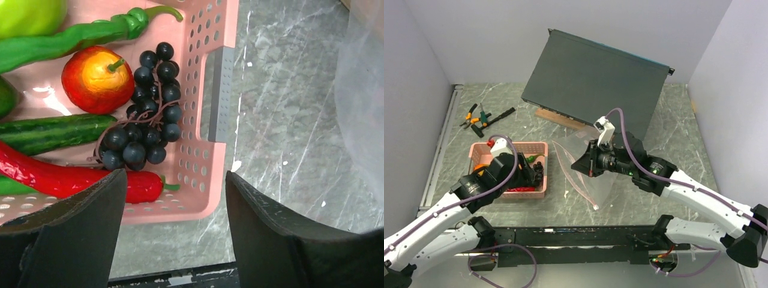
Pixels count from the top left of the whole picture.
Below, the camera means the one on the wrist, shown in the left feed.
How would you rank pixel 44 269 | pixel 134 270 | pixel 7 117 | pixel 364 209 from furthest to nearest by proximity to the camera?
pixel 364 209, pixel 134 270, pixel 7 117, pixel 44 269

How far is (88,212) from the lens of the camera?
9.0 cm

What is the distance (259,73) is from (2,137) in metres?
0.28

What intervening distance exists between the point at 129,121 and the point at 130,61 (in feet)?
0.24

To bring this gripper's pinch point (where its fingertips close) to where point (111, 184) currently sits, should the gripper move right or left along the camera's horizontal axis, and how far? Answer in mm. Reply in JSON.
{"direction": "left", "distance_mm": 28}

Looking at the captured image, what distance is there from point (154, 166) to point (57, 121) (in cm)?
10.5

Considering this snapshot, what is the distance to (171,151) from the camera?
0.28 m

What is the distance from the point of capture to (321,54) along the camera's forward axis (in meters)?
0.37

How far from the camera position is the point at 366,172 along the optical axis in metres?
0.44

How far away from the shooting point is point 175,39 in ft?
0.90

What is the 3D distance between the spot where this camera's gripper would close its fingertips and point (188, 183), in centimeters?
10.4

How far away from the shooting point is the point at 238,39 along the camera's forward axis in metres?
0.31

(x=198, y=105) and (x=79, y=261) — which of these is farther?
(x=198, y=105)

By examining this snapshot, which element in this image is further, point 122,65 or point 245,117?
point 245,117

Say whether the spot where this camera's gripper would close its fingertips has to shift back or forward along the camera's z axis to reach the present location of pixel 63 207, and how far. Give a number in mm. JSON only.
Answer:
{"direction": "back", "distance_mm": 61}

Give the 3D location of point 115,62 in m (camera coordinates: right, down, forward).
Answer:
(-0.055, -0.058, 0.182)

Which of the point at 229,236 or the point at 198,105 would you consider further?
the point at 229,236

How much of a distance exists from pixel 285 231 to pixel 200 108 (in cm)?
18.7

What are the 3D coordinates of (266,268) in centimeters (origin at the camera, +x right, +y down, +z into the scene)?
(2.1, 3.6, 7.3)

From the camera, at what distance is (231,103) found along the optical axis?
0.32 metres

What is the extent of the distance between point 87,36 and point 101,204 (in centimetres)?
15.1

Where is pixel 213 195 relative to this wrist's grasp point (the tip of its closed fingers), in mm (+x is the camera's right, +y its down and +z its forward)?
(28, 25, 71)

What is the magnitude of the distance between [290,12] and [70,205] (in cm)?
36.0

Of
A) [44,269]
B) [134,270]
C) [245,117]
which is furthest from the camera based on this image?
[245,117]

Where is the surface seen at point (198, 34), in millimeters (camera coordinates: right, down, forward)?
(6, -106, 251)

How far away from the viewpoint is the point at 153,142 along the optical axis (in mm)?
227

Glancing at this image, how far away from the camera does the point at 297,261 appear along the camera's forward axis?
5.4cm
